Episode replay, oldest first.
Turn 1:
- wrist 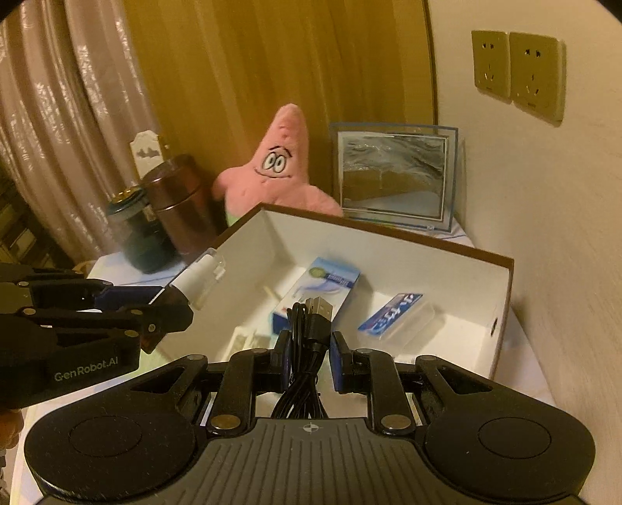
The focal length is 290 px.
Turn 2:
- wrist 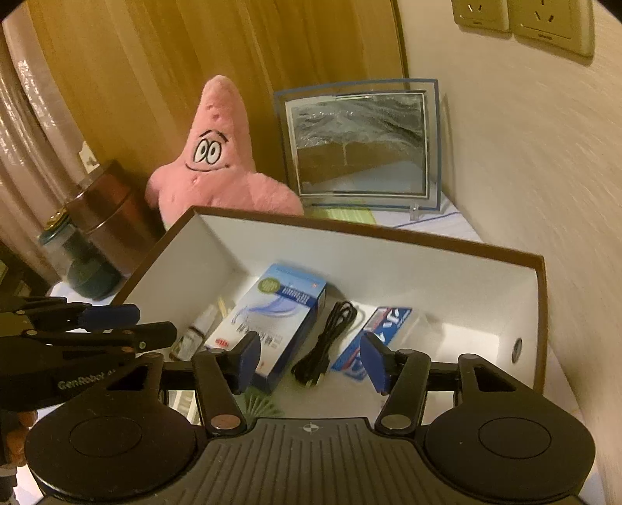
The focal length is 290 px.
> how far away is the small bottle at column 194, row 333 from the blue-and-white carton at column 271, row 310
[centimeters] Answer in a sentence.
Taking depth into account, the blue-and-white carton at column 271, row 310 and the small bottle at column 194, row 333 are 11.9 cm apart.
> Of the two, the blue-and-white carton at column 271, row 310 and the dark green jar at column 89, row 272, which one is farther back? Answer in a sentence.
Measured from the camera, the farther of the blue-and-white carton at column 271, row 310 and the dark green jar at column 89, row 272 is the dark green jar.
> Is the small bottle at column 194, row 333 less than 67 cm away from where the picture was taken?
Yep
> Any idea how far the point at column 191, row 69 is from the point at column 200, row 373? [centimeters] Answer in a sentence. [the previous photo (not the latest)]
A straight line from the point at column 191, row 69 to the point at column 200, row 373 would be 49.9 cm long.
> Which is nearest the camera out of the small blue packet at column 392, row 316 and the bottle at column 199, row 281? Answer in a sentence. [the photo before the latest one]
Checking the small blue packet at column 392, row 316 against the bottle at column 199, row 281, the one with less depth is the bottle.
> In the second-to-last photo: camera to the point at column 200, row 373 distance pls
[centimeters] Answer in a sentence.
From the lens, the point at column 200, row 373 is about 8.1 cm away.
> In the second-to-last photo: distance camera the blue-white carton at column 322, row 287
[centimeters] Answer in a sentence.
The distance from the camera to the blue-white carton at column 322, row 287 is 34.8 cm.
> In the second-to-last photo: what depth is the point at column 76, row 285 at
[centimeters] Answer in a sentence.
The point at column 76, row 285 sits 13.7 cm from the camera.
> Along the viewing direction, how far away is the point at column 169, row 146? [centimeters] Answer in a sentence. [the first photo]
The estimated depth of the point at column 169, row 146 from the camera is 46.4 cm.
